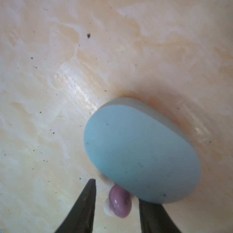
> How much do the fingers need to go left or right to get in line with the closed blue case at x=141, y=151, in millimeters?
Just about 12 millimeters right.
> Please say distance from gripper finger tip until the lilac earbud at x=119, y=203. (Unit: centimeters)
It's 1 centimeter.
